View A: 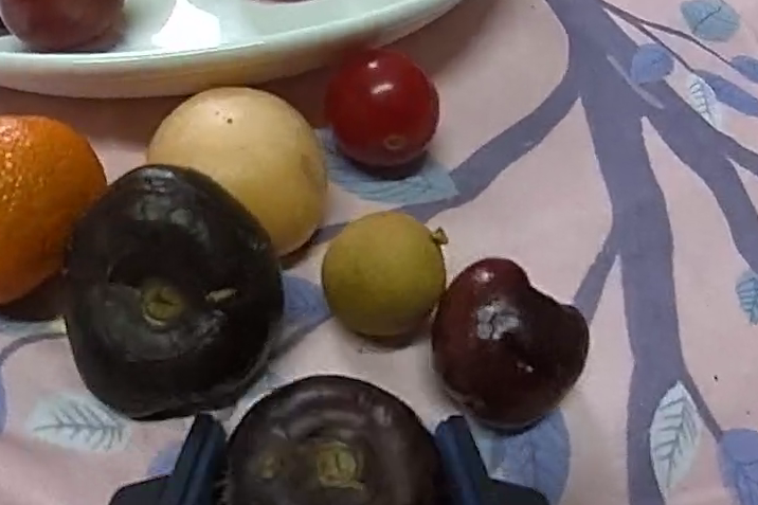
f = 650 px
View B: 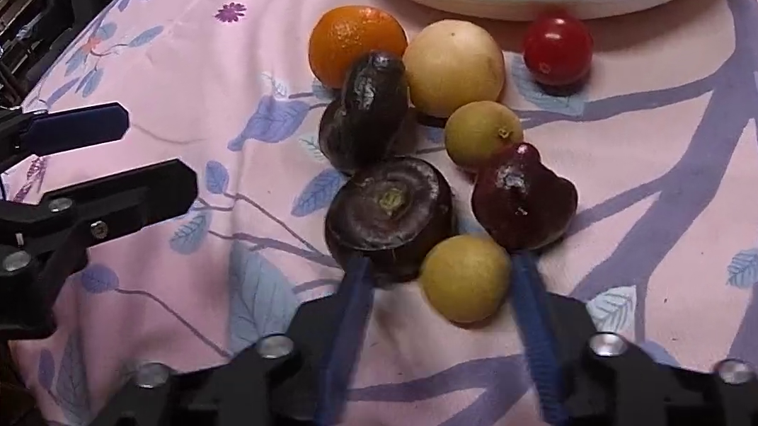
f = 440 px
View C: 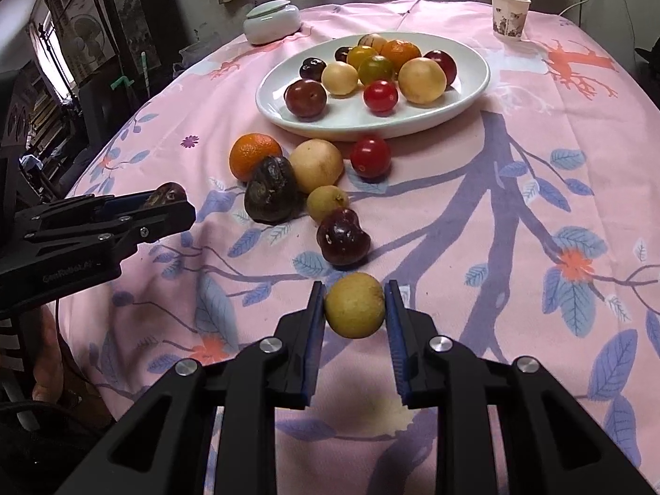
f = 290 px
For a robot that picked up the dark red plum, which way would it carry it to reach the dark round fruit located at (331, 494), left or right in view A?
left
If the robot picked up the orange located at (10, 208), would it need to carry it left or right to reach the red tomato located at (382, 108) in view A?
right
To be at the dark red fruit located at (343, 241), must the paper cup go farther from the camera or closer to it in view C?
closer
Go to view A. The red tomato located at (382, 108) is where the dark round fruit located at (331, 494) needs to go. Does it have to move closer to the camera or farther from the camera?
farther
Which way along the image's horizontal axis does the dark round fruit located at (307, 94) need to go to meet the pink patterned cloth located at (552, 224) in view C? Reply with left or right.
right
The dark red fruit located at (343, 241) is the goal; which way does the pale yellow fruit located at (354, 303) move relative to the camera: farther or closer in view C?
farther
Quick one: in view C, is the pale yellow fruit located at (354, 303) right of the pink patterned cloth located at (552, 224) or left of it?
left
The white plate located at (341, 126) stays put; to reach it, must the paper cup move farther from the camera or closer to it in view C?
closer
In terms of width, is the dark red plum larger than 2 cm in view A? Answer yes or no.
yes
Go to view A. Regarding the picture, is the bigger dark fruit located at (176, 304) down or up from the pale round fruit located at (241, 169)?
down
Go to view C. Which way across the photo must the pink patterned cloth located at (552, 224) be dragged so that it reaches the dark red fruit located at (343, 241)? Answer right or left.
left
